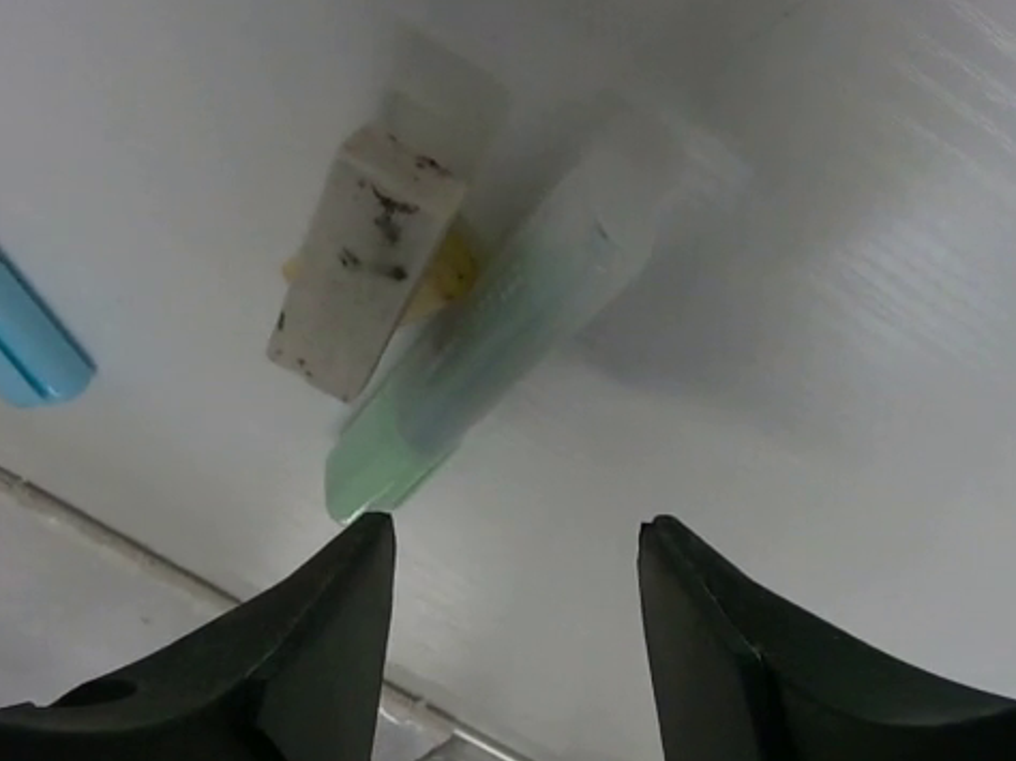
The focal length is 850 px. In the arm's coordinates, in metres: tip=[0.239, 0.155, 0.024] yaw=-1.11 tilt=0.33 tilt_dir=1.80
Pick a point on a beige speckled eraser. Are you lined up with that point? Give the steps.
Beige speckled eraser: at (365, 262)
Going straight down, the gripper lands at: (580, 372)
Gap right in the picture ≈ -0.033 m
Gap up in the picture ≈ 0.037 m
Picture right, in the arm's axes = (cos(yaw), sin(yaw)) = (cos(-1.11), sin(-1.11)) = (0.445, -0.896)
Picture up, in the arm's axes = (-sin(yaw), cos(yaw)) = (0.896, 0.445)
Move = gap right × picture right + gap up × picture up = -0.033 × (0.445, -0.896) + 0.037 × (0.896, 0.445) = (0.018, 0.046) m
Goal = tip + move = (0.239, 0.155) + (0.018, 0.046) = (0.257, 0.201) m
Length of the move = √(0.018² + 0.046²) = 0.049 m
Lined up (within 0.02 m)? 0.049 ≥ 0.02, so no
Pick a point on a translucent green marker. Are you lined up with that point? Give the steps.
Translucent green marker: at (472, 346)
Going straight down, the gripper lands at: (580, 372)
Gap right in the picture ≈ -0.019 m
Gap up in the picture ≈ 0.013 m
Picture right, in the arm's axes = (cos(yaw), sin(yaw)) = (cos(-1.11), sin(-1.11)) = (0.445, -0.896)
Picture up, in the arm's axes = (-sin(yaw), cos(yaw)) = (0.896, 0.445)
Move = gap right × picture right + gap up × picture up = -0.019 × (0.445, -0.896) + 0.013 × (0.896, 0.445) = (0.003, 0.023) m
Goal = tip + move = (0.239, 0.155) + (0.003, 0.023) = (0.242, 0.178) m
Length of the move = √(0.003² + 0.023²) = 0.023 m
Lined up (within 0.02 m)? 0.023 ≥ 0.02, so no
